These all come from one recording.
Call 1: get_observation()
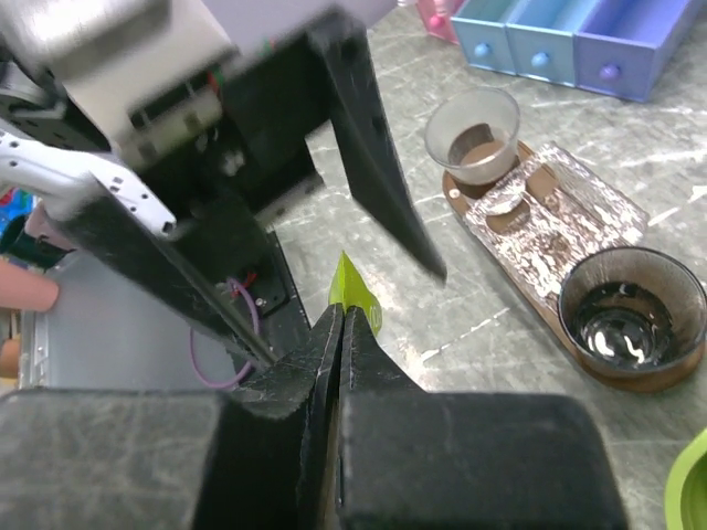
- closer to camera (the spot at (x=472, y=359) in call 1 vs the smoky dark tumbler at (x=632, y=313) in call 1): smoky dark tumbler at (x=632, y=313) in call 1
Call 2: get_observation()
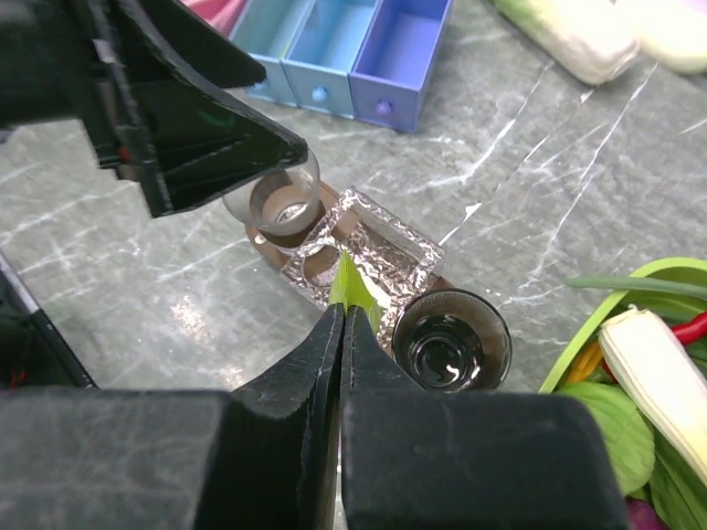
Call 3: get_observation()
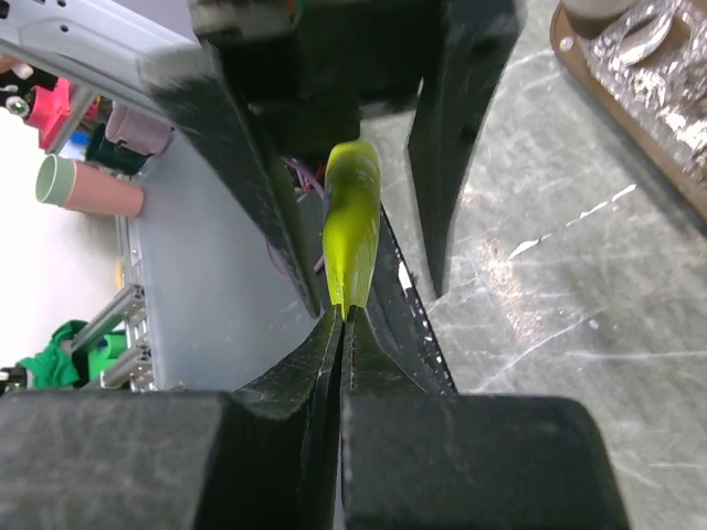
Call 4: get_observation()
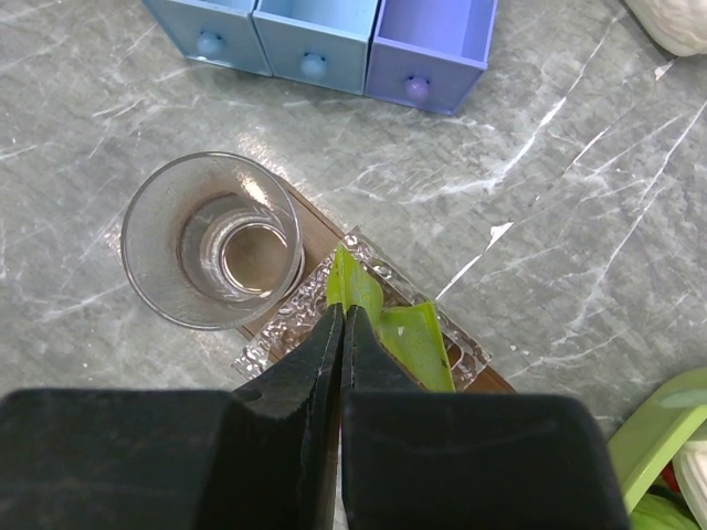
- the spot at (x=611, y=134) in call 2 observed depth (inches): 19.0
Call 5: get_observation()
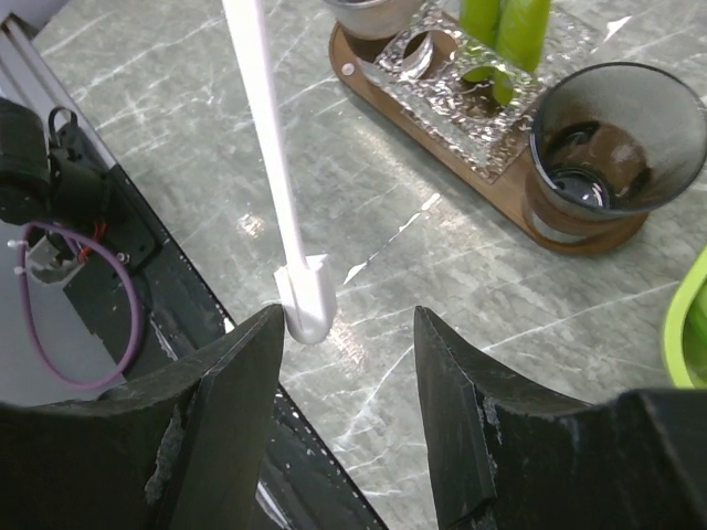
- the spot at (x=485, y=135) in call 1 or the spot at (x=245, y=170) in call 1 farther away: spot at (x=485, y=135) in call 1
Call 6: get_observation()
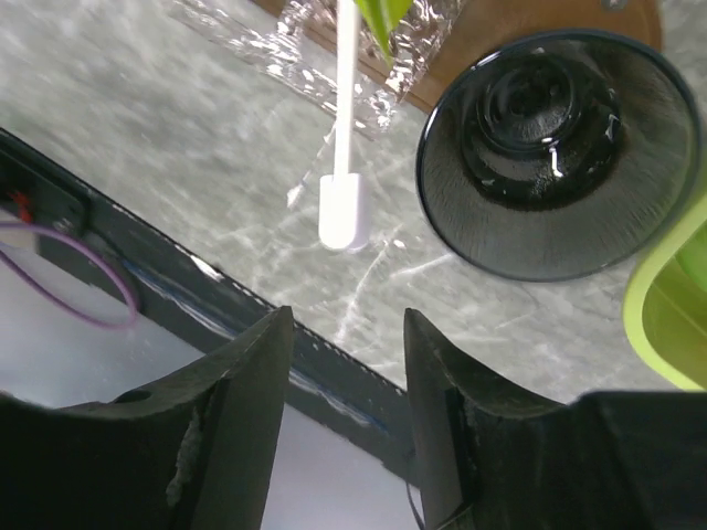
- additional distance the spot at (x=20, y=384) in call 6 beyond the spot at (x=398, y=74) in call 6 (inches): 19.1
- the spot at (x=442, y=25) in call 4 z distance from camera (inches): 13.7
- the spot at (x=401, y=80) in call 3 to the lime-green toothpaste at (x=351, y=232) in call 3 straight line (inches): 2.2
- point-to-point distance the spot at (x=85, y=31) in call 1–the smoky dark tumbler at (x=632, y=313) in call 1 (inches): 14.7
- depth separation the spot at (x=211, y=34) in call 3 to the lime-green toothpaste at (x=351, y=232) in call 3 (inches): 1.8
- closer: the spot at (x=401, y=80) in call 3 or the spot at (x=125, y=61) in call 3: spot at (x=401, y=80) in call 3
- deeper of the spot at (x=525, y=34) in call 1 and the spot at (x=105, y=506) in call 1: spot at (x=525, y=34) in call 1
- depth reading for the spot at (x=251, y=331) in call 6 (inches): 4.7
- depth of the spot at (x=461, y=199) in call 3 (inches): 17.3
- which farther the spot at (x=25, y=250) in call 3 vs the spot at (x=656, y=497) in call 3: spot at (x=25, y=250) in call 3
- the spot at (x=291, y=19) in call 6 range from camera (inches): 8.8
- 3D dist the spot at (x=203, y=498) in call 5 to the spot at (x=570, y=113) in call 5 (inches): 10.2
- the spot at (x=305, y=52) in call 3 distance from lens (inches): 5.0
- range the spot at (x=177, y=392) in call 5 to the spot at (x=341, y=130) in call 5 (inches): 14.3
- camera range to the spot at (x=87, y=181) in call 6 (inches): 15.0
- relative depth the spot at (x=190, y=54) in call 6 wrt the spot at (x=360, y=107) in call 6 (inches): 4.7
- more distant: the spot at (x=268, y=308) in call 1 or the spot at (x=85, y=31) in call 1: spot at (x=268, y=308) in call 1
